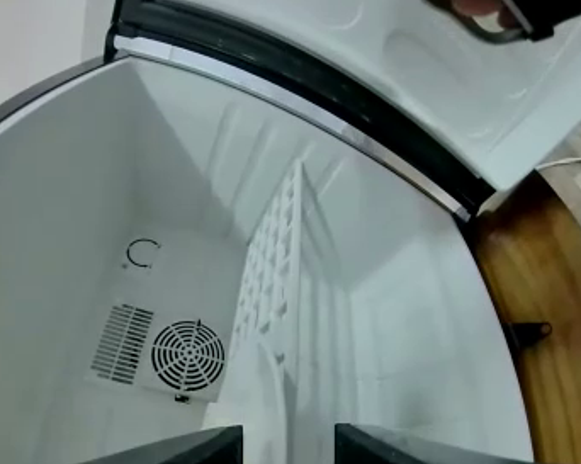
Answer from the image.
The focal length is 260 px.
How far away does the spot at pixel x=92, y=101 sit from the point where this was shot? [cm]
20.4
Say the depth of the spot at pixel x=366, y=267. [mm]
441
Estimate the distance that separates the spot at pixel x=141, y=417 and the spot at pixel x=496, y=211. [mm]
582
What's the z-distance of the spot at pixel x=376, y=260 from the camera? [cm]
43.0
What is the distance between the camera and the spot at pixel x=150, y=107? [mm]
274
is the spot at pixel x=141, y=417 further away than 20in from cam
no
